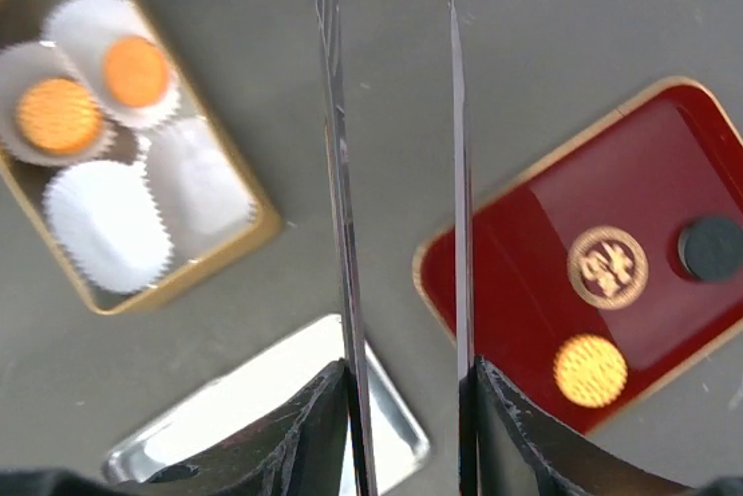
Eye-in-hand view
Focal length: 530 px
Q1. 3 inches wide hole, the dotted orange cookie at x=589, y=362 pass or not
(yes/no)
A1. Yes.

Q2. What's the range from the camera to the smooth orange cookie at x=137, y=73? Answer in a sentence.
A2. The distance between the lens and the smooth orange cookie at x=137, y=73 is 13.2 inches.

